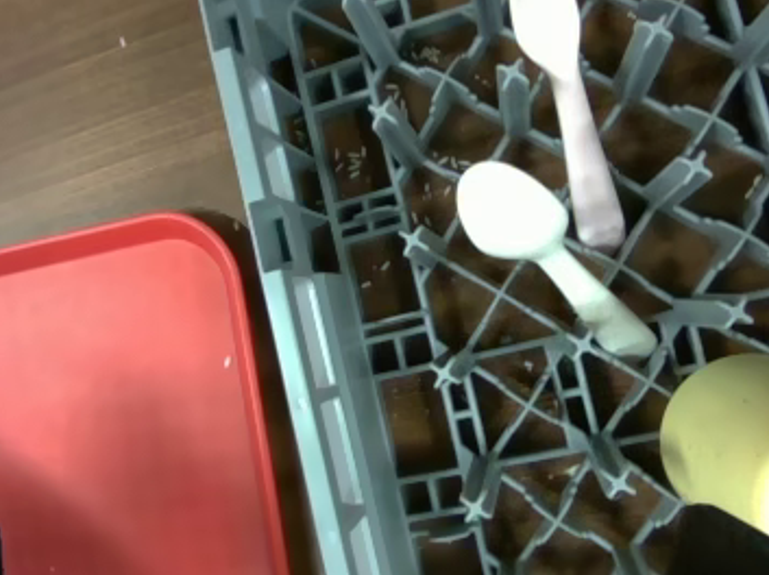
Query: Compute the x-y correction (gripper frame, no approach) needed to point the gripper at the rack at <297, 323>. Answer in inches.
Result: Shift 0.6in left and 2.5in down.
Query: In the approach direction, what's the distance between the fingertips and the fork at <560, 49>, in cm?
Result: Estimated 21.6cm.
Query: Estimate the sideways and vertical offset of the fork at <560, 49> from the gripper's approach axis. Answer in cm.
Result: You'd move 8.7cm right and 3.8cm up.
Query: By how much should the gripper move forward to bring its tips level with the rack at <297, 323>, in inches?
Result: 7.0in forward.
